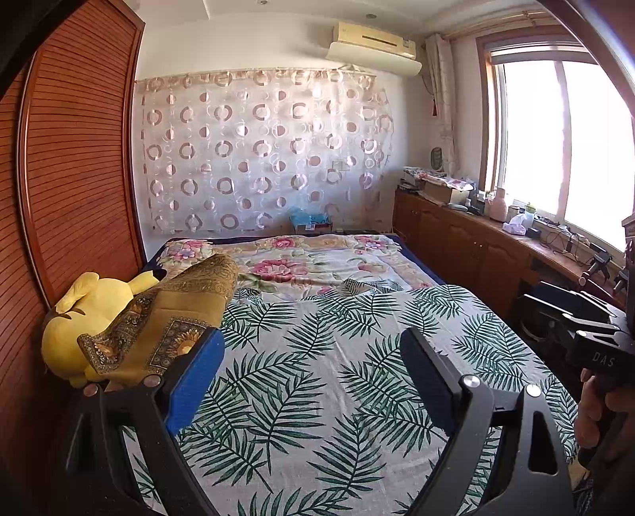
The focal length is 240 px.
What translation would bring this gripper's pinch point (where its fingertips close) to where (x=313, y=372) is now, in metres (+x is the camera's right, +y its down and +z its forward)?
(0.003, 0.107, 0.176)

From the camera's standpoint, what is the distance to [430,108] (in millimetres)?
1888

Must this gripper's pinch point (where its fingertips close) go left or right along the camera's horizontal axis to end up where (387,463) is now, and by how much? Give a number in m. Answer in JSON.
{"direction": "right", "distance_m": 0.079}

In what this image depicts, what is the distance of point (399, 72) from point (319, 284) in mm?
2149

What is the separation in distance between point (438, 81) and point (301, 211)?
183.0cm

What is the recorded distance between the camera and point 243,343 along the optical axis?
35.0cm

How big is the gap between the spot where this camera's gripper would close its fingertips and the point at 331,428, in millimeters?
179

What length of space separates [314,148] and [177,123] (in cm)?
119.2

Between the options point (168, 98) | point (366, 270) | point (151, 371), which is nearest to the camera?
point (151, 371)

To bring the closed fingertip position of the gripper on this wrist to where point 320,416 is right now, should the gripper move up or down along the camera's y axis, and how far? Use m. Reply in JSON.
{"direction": "down", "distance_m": 0.138}

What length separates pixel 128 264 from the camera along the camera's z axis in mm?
942

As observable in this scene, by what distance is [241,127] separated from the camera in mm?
1695

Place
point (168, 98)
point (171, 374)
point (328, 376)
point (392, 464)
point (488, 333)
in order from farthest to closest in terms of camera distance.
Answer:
point (168, 98) → point (488, 333) → point (328, 376) → point (392, 464) → point (171, 374)

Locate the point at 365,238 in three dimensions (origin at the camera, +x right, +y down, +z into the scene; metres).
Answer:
(0.348, -0.181, 1.558)

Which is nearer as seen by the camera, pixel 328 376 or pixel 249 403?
pixel 249 403

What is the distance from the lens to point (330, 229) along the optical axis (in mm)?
1989

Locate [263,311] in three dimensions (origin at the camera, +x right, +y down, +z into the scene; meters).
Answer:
(-0.084, 0.080, 0.423)

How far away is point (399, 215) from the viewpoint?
2199 mm

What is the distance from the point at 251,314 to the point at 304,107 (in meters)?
1.924

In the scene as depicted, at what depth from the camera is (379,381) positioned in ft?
0.952

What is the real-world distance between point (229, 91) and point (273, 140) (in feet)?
1.930

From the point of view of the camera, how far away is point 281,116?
5.663 ft

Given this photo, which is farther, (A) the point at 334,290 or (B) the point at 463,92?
(B) the point at 463,92

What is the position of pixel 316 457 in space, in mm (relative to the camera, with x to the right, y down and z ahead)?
(5, 197, 196)

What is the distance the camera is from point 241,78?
1.504 meters

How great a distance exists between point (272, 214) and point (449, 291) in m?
1.777

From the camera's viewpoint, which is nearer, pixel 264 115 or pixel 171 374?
pixel 171 374
